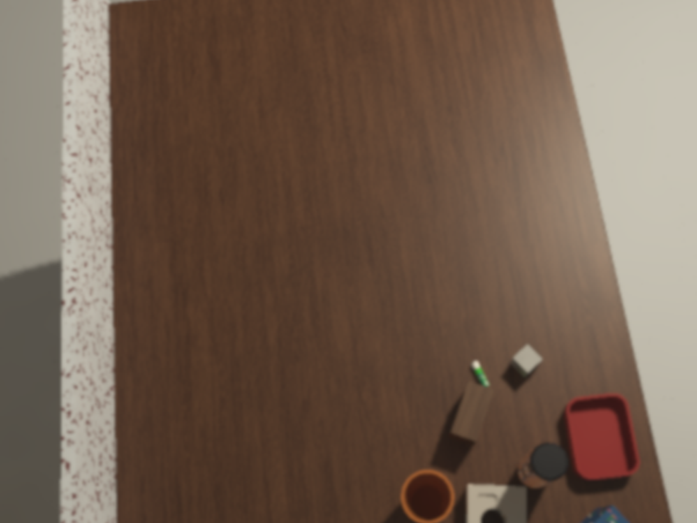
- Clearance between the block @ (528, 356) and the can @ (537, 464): 5 inches
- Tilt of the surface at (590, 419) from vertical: 90 degrees
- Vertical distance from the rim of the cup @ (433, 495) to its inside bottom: 4 inches
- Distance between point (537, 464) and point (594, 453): 7 inches
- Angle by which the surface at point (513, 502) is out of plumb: 89 degrees
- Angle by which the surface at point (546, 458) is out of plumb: 90 degrees
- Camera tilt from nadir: 23 degrees
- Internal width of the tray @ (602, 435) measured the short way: 3 inches
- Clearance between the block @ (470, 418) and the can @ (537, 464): 3 inches
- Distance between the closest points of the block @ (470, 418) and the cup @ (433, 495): 3 inches
